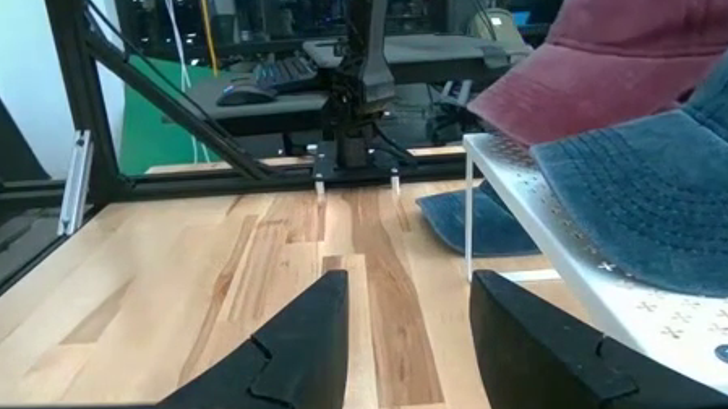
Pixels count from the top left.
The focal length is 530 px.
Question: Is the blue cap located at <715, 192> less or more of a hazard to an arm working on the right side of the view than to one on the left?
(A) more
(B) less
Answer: A

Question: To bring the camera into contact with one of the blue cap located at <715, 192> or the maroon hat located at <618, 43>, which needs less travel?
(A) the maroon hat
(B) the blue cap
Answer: B

